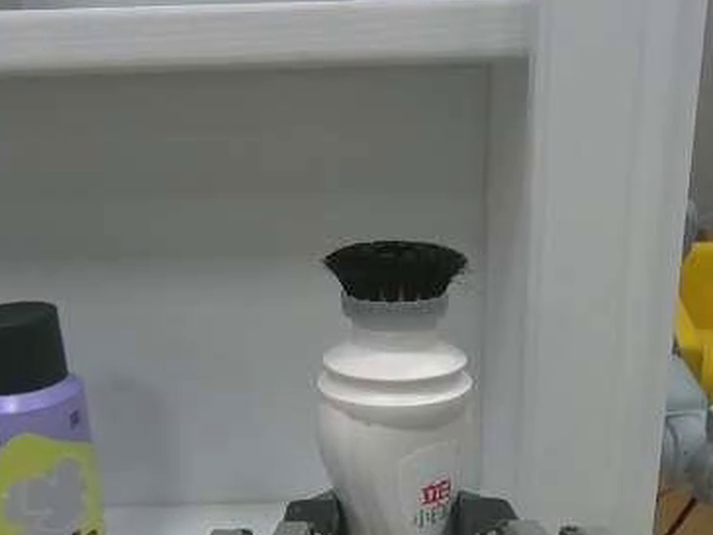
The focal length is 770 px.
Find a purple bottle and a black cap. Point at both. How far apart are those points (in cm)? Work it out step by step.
Purple bottle: at (26, 412), depth ≈ 28.0 cm
Black cap: at (12, 340), depth ≈ 27.8 cm
Offset in the image plane ≈ 2.7 cm
Depth offset = 28.0 − 27.8 = 0.2 cm
Total distance = √(offset in the image plane² + depth offset²) = √(2.7² + 0.2²) = 2.7 cm
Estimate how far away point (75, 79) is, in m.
0.328
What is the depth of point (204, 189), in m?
0.342
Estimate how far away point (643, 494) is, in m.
0.255
